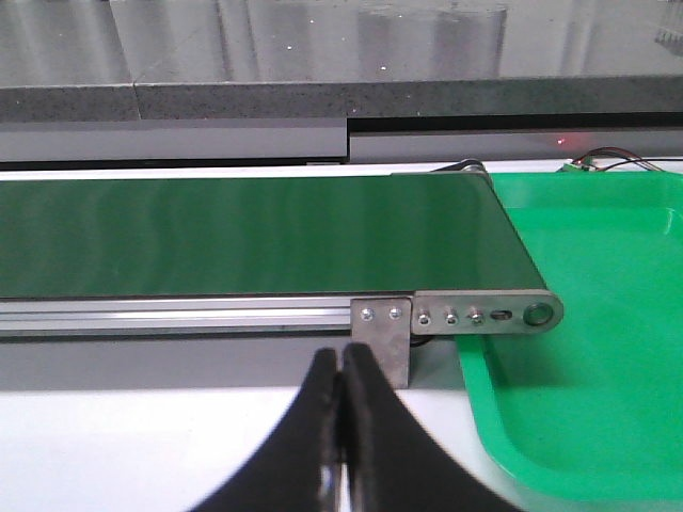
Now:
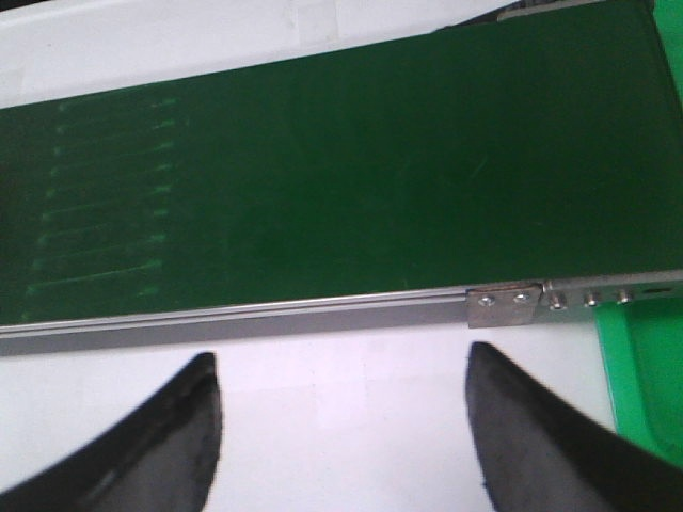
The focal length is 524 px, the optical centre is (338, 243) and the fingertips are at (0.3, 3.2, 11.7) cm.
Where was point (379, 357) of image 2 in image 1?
[263, 407]
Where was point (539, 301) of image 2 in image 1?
[410, 320]
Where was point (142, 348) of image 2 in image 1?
[19, 392]
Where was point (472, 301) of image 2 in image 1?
[355, 314]
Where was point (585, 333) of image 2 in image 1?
[456, 396]
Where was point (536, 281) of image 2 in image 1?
[406, 292]
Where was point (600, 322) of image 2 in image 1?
[466, 372]
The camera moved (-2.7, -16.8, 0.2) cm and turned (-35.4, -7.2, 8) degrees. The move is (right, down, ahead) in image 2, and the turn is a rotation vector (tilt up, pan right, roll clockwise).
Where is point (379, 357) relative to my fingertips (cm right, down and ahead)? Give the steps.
In image 1: (263, 407)
Lens distortion: small
With the camera's turn undone = (263, 407) rotated by (35.4, 7.2, -8) degrees = (331, 77)
Disparity in y = 77 - 357 = -280 px
Pixels from centre = 77 - 243 = -166 px
Depth = (focal length × move down - pixels from centre × move ahead) / disparity = (524 × (-16.8) - (-166) × 0.2) / (-280) = (-8803.2 - (-33.2)) / (-280) = -8770 / (-280) = 31.3 cm
Right of the camera = (x - centre x) × depth / focal length = (379 - 338) × 31.3 / 524 = 2.4 cm
Down from the camera = (y - centre y) × depth / focal length = (357 - 243) × 31.3 / 524 = 6.8 cm
Offset = (right, down, depth) - fingertips = (2.4, 6.8, 31.3) - (0.3, 3.2, 11.7) = (2.1, 3.6, 19.6) cm
Between the fingers? no
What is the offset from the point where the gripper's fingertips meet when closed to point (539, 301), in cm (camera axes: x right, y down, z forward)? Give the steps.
In image 1: (410, 320)
Lens distortion: small
With the camera's turn undone = (410, 320) rotated by (35.4, 7.2, -8) degrees = (480, -45)
Disparity in y = -45 - 301 = -346 px
Pixels from centre = -45 - 243 = -288 px
Depth = (focal length × move down - pixels from centre × move ahead) / disparity = (524 × (-16.8) - (-288) × 0.2) / (-346) = (-8803.2 - (-57.6)) / (-346) = -8745.6 / (-346) = 25.3 cm
Right of the camera = (x - centre x) × depth / focal length = (539 - 338) × 25.3 / 524 = 9.7 cm
Down from the camera = (y - centre y) × depth / focal length = (301 - 243) × 25.3 / 524 = 2.8 cm
Offset = (right, down, depth) - fingertips = (9.7, 2.8, 25.3) - (0.3, 3.2, 11.7) = (9.4, -0.4, 13.6) cm
Between the fingers? no
